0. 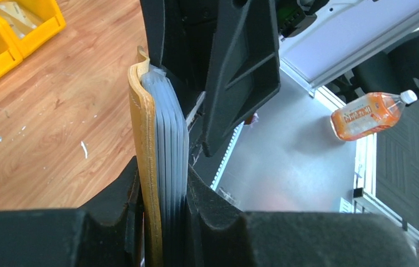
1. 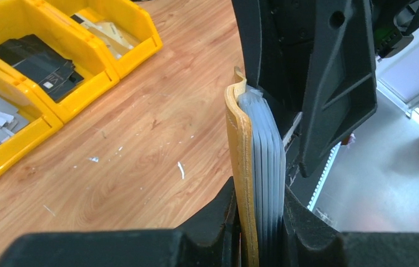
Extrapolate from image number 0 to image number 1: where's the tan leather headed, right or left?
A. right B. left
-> A
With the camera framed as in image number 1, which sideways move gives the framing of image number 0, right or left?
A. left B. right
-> B
